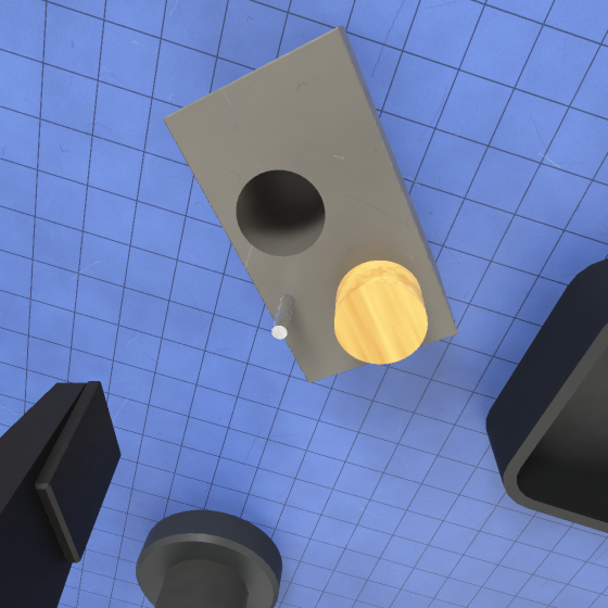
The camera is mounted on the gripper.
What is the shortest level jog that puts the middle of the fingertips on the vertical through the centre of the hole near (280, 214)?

~28 mm.

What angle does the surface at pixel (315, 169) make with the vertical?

~90 degrees.

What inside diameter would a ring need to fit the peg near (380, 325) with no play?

~29 mm.

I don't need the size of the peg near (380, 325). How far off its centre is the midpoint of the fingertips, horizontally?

~25 mm.

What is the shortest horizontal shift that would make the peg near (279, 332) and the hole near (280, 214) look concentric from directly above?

~31 mm.

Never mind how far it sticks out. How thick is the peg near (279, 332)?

~5 mm.

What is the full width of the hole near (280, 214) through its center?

~29 mm.

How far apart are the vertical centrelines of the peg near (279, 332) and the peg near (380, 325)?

~31 mm.

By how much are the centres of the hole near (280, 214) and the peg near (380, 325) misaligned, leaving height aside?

~44 mm.

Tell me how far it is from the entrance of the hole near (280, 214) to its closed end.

~39 mm.

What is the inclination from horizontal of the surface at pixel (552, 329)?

~90 degrees.

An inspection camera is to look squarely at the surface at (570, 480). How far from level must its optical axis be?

~0 degrees.

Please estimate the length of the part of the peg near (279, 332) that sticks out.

~22 mm.

